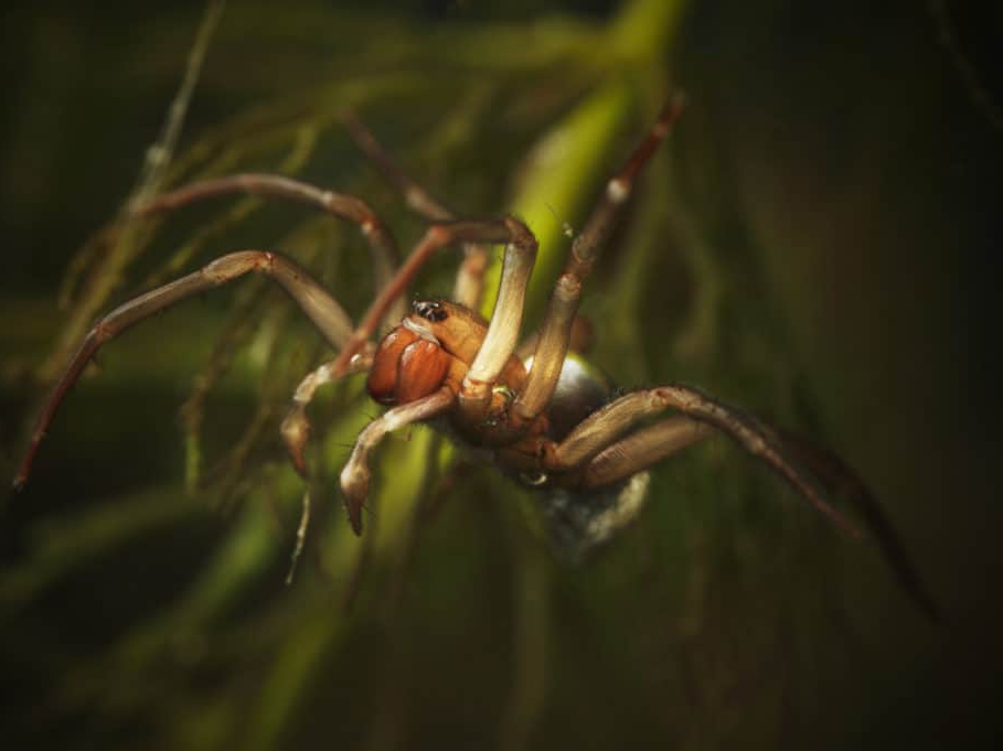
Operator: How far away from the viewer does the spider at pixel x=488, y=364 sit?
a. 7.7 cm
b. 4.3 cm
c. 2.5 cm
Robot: b. 4.3 cm
